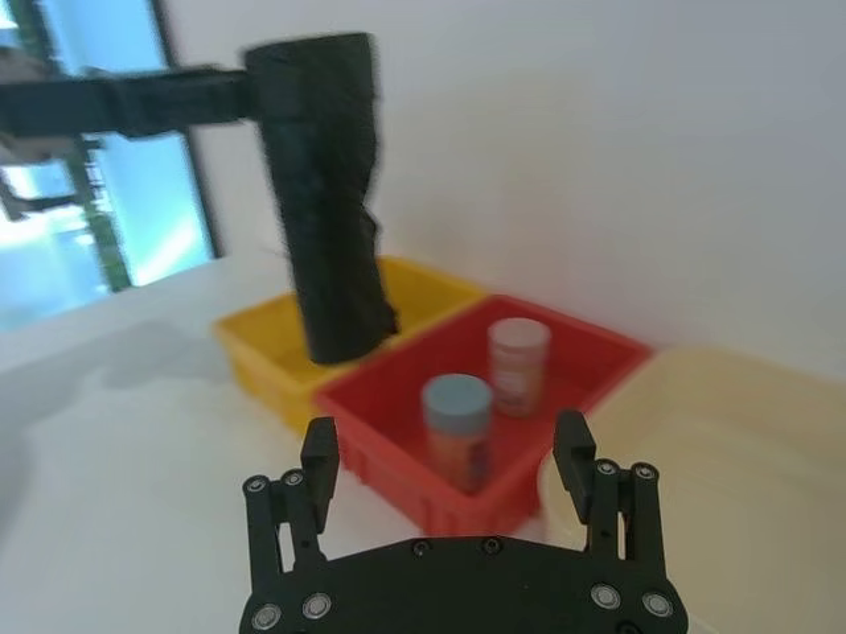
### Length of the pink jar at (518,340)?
3.5 inches

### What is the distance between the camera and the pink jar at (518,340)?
17.6 inches

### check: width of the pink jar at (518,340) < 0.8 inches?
no

